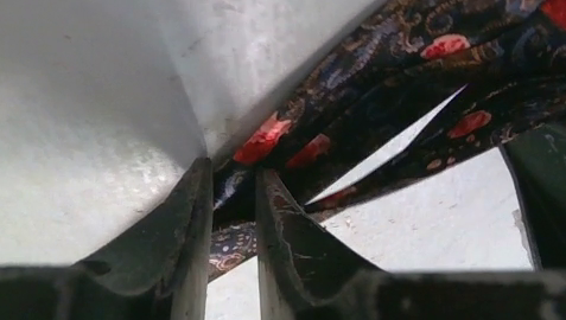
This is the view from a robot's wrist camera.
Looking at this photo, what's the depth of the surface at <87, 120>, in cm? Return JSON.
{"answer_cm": 12.1}

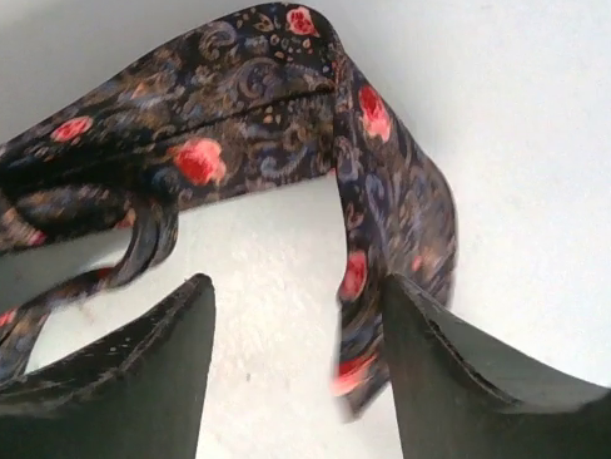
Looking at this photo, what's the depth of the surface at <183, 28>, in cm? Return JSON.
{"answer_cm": 18.9}

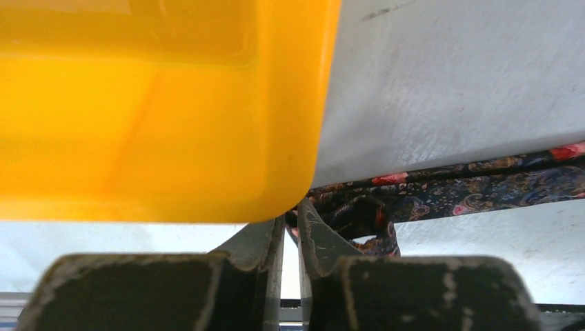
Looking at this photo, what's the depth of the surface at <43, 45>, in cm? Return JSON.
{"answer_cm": 10.4}

